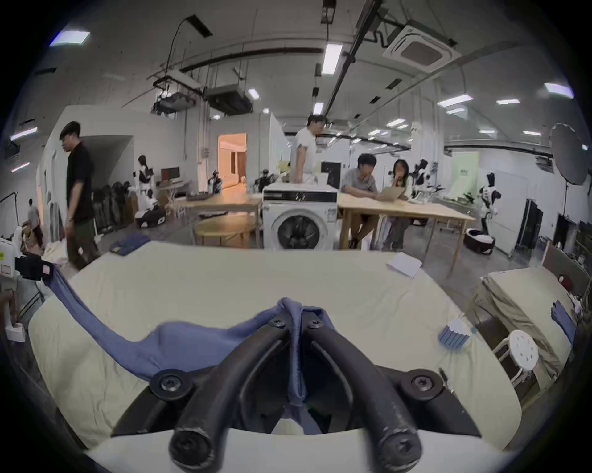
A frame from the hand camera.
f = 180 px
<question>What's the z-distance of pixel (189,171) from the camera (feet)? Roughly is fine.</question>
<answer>16</answer>
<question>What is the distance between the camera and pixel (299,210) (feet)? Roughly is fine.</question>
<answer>4</answer>
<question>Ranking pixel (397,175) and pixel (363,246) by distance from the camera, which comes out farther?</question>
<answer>pixel (363,246)</answer>
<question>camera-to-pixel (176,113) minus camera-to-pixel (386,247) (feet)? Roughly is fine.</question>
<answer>7</answer>
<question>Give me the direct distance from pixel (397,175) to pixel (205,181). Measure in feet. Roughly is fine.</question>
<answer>20</answer>
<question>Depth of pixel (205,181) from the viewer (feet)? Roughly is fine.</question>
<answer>18</answer>
